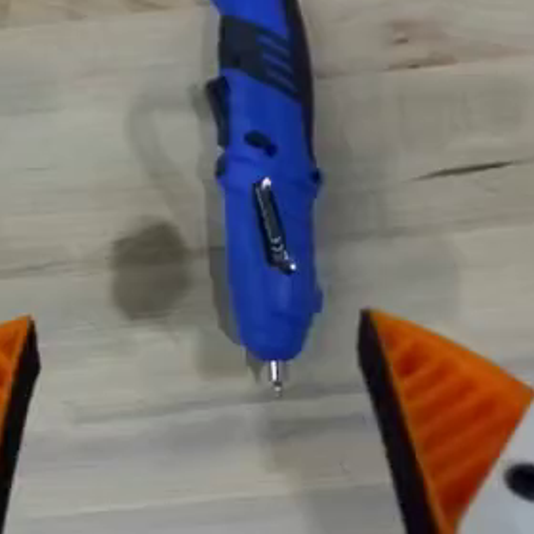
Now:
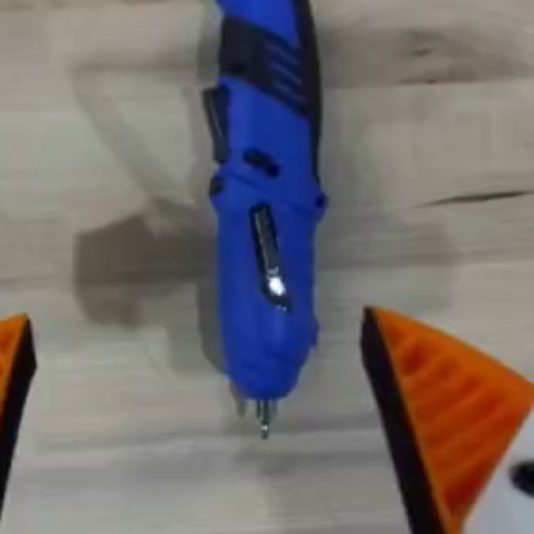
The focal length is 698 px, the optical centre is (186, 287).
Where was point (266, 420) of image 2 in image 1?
[278, 381]
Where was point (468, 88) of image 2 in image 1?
[448, 71]
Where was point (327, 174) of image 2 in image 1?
[321, 153]
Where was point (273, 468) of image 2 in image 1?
[293, 431]
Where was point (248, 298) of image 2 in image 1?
[255, 266]
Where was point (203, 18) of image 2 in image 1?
[203, 20]
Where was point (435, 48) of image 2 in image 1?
[415, 36]
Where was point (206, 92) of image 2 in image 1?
[209, 85]
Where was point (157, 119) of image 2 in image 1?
[168, 113]
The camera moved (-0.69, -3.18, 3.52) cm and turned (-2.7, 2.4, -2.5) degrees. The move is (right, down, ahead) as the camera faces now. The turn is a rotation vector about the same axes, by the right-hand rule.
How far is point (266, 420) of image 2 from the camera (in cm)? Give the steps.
Match in image 1: (278, 381)
Lens distortion: small
With the camera's turn undone = (278, 381) rotated by (2.7, -2.4, 2.5) degrees = (245, 351)
Shift in y = 351 − 420 = -69 px
Pixels from centre = 351 − 287 = 64 px
Depth = (focal length × move down − pixels from centre × move ahead) / shift = (698 × (-3.18) − 64 × 3.52) / (-69) = (-2219.64 − 225.28) / (-69) = -2444.92 / (-69) = 35.4 cm
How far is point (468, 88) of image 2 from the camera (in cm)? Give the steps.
Match in image 1: (448, 71)
Lens distortion: small
With the camera's turn undone = (448, 71) rotated by (2.7, -2.4, 2.5) degrees = (429, 49)
Shift in x = 429 − 468 = -39 px
Pixels from centre = 429 − 186 = 243 px
Depth = (focal length × move right − pixels from centre × move ahead) / shift = (698 × (-0.69) − 243 × 3.52) / (-39) = (-481.62 − 855.36) / (-39) = -1336.98 / (-39) = 34.3 cm
